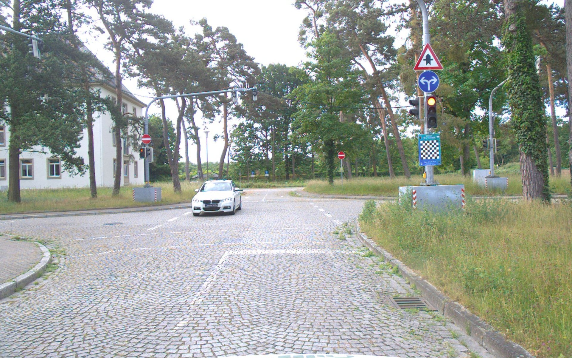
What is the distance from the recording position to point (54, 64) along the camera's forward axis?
84.0 feet

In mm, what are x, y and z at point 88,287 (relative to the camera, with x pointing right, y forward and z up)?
(-3134, 7465, -1638)

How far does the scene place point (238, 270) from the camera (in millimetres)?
8083

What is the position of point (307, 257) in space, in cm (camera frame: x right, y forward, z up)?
(34, 948, -152)

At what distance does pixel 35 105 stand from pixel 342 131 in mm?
23138

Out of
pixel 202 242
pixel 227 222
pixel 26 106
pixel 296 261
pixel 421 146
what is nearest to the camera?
pixel 296 261

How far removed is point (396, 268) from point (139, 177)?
207 feet

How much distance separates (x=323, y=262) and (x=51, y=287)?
4.64 m

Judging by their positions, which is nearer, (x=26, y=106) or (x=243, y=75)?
(x=26, y=106)

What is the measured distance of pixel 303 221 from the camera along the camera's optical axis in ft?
55.7

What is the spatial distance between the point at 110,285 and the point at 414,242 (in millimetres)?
5293

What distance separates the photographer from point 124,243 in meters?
12.7

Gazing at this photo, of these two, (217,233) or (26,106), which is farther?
(26,106)

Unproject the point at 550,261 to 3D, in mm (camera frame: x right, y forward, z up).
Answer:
(3502, 6478, -1094)

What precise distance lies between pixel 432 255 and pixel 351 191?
2990 cm

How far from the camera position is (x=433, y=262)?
7.50 m

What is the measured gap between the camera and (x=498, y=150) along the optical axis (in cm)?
3133

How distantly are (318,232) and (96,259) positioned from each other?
5916 mm

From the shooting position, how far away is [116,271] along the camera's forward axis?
8748 mm

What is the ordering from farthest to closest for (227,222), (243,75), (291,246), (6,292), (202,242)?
1. (243,75)
2. (227,222)
3. (202,242)
4. (291,246)
5. (6,292)

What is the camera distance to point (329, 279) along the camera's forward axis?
7348 mm

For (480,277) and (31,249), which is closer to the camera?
(480,277)

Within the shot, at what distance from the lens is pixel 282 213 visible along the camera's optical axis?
2094 centimetres
